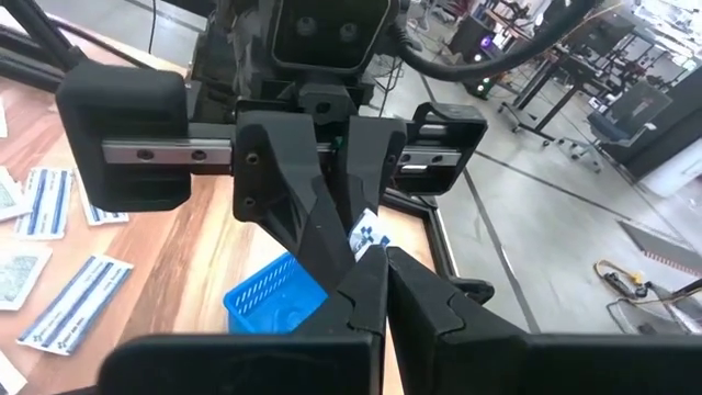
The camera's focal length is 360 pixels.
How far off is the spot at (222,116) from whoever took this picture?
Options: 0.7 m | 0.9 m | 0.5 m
0.5 m
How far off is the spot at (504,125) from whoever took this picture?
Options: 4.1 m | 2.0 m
4.1 m
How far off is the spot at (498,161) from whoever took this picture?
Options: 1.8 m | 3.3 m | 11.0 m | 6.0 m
3.3 m
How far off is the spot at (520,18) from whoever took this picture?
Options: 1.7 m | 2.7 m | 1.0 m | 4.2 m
4.2 m
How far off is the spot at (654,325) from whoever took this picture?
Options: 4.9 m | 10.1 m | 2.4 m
2.4 m
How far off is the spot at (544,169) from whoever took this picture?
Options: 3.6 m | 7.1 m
3.6 m
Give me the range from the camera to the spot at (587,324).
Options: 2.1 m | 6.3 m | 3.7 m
2.1 m
